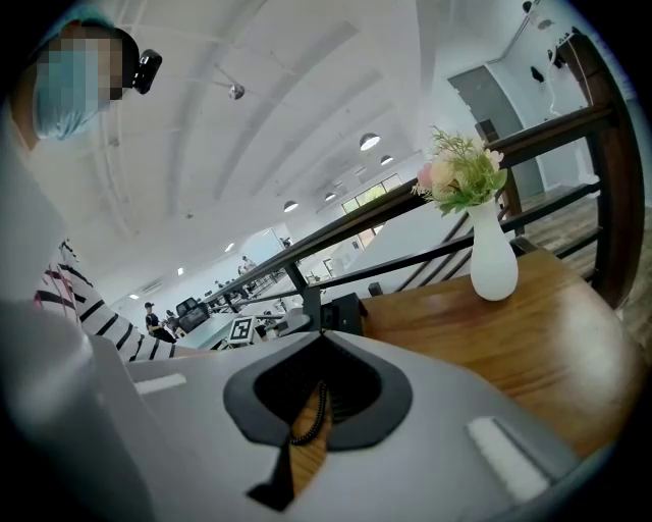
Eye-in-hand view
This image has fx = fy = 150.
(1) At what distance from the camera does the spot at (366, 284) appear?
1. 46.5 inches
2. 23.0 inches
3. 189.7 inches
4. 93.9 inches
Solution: 4
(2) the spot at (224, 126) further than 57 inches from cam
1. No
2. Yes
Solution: 2
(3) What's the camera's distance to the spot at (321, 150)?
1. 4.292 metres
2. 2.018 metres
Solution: 1
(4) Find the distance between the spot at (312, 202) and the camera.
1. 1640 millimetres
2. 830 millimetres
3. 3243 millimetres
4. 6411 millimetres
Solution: 4
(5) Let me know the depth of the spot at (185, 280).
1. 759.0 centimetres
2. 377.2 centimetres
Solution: 2
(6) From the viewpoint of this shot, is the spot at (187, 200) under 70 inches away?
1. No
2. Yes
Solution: 1
